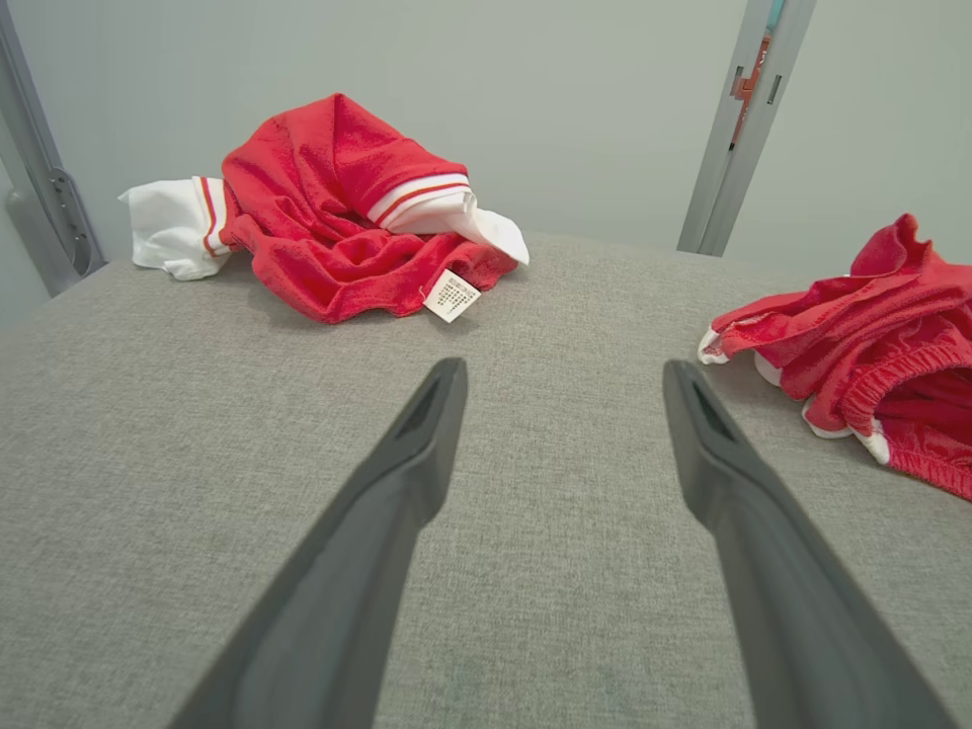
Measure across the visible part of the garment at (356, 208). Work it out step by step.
Real size: about 20.2 cm
Opposite edges: (164, 270), (466, 174)
Apparent size = sqrt((466 - 164)^2 + (270 - 174)^2) = 317 px
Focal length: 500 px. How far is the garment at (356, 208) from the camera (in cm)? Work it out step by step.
Distance = focal length * real size / apparent size = 500 * 20.2 / 317 = 31.9 cm
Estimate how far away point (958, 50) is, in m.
0.59
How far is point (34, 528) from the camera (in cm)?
17.4
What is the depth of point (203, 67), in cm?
65.5
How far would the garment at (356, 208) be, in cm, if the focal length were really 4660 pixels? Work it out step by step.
Distance = focal length * real size / apparent size = 4660 * 20.2 / 317 = 296.9 cm
